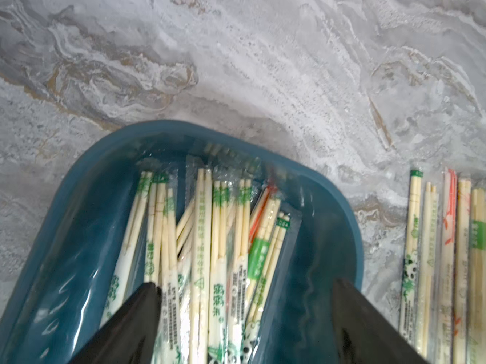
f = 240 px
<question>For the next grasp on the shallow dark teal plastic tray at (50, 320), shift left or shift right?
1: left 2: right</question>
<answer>1</answer>
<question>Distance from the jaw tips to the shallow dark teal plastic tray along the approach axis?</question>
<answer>2.0 centimetres</answer>
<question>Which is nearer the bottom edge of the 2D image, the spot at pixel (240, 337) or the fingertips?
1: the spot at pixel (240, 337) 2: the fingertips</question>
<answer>1</answer>
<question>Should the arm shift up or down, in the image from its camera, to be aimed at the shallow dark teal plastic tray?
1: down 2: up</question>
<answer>1</answer>
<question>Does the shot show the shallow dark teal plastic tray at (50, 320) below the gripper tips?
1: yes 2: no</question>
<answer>1</answer>
